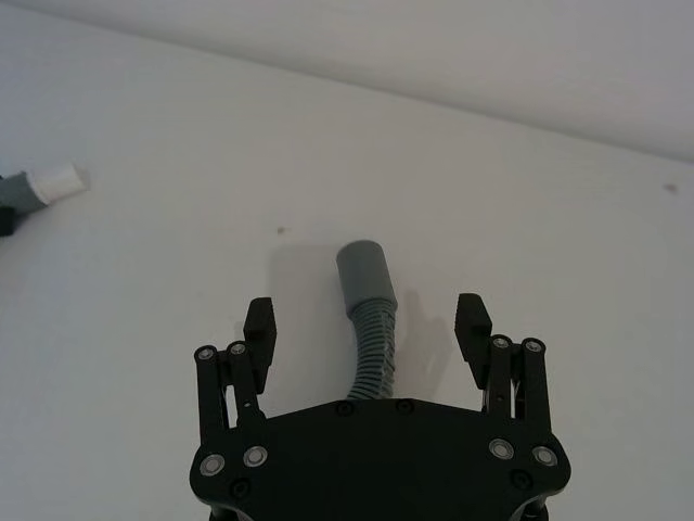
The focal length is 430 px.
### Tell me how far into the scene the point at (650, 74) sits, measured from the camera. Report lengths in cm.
Estimated at 27.6 centimetres.

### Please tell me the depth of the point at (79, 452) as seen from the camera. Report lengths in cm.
Somewhere near 18.9 centimetres.

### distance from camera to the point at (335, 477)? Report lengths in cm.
9.6 centimetres from the camera.

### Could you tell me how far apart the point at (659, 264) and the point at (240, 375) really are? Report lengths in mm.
It's about 238 millimetres.

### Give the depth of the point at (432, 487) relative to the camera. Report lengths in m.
It's roughly 0.094 metres from the lens.

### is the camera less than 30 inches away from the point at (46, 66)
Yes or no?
yes

